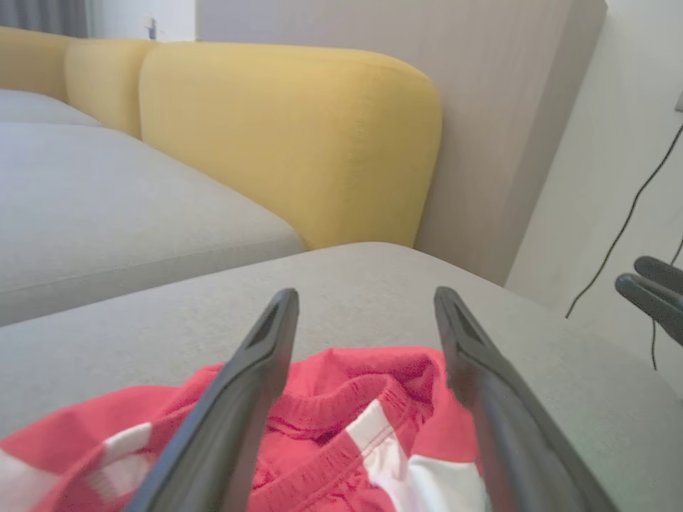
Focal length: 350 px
Query: How far do you reckon the surface at (x=316, y=333) is from the surface at (x=291, y=30)? No need to be exact.
Result: 46 inches
Query: is the surface at (x=607, y=318) closer than 70 inches to the camera
Result: yes
Query: Is the surface at (x=316, y=333) nearer to the camera than the surface at (x=533, y=75), or the other way round?
Result: the surface at (x=316, y=333)
Query: Measure the straight-line distance from the surface at (x=533, y=75) to the surface at (x=255, y=302). No need to be exact.
Result: 28 inches
